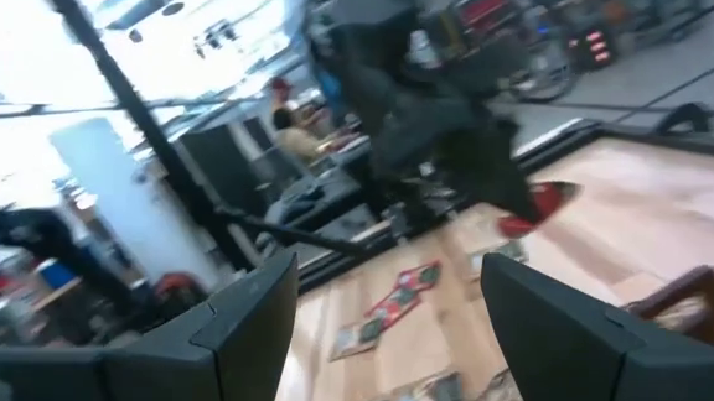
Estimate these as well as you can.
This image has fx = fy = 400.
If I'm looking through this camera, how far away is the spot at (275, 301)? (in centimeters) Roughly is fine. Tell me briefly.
Estimated at 8 cm.
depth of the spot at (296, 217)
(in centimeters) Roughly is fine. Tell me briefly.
The spot at (296, 217) sits about 120 cm away.
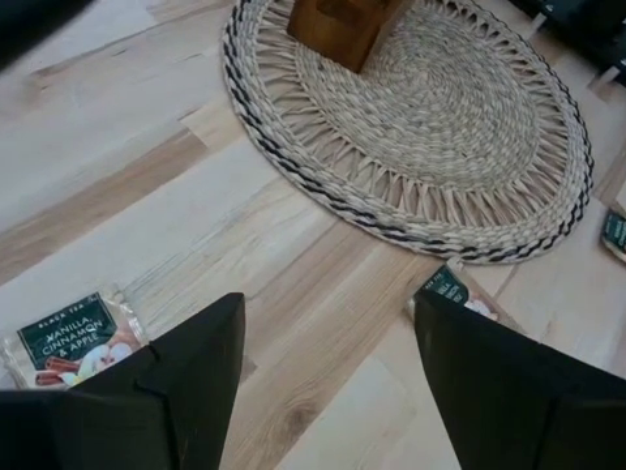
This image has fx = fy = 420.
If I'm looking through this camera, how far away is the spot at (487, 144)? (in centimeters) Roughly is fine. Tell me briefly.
Estimated at 39 cm.
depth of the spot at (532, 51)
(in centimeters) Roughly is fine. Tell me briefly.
The spot at (532, 51) sits about 50 cm away.
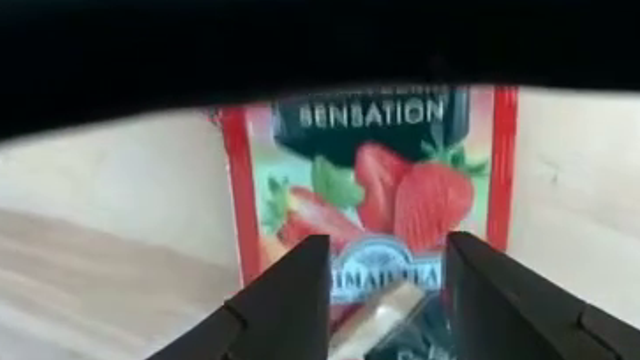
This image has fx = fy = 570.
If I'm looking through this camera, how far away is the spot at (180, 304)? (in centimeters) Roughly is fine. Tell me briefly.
Estimated at 15 cm.
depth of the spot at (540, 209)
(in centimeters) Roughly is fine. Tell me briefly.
The spot at (540, 209) sits about 14 cm away.
